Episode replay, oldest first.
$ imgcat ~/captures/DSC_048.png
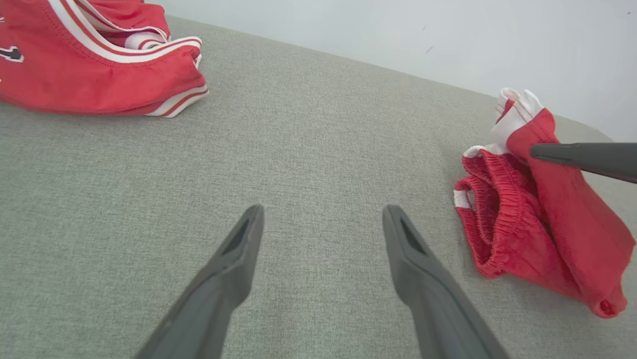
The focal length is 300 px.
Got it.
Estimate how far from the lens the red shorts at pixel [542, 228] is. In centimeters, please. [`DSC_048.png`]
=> 21.5
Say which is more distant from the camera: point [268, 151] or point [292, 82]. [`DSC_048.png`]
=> point [292, 82]
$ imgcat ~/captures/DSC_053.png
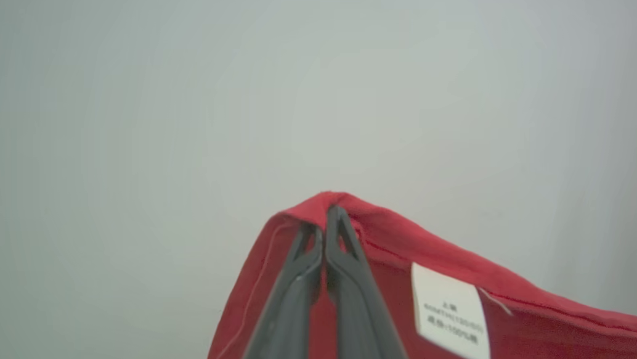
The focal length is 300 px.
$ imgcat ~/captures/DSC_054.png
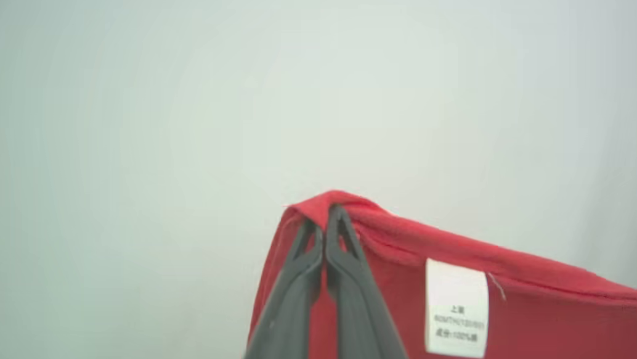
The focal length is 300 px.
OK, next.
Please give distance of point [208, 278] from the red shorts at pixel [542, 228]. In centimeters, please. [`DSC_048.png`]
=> 23.7
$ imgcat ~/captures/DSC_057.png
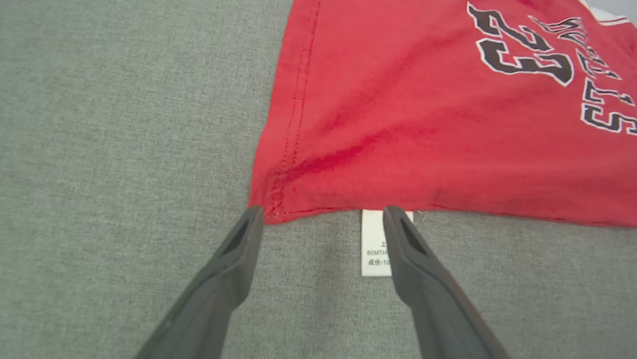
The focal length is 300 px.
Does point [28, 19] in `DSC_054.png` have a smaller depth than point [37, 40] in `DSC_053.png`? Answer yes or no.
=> Yes.
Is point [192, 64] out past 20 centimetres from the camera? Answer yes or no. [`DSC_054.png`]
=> Yes.
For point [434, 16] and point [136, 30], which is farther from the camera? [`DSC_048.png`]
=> point [434, 16]
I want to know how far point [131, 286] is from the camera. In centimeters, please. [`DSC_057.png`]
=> 11.5
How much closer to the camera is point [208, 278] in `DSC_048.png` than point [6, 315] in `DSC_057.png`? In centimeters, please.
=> 2.7
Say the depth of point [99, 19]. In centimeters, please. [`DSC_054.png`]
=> 31.1
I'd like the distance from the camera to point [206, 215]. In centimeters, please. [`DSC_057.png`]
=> 13.0
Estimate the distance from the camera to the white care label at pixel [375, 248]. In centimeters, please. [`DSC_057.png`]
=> 13.8
